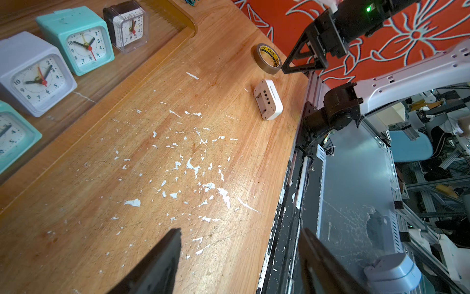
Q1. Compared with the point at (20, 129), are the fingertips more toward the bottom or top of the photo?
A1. bottom

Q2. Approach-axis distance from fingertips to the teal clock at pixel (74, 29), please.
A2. about 6.6 in

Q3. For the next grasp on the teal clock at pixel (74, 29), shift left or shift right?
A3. left

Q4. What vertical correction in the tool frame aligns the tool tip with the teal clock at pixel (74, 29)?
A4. 4.4 in up

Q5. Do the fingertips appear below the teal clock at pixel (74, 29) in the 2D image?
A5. yes

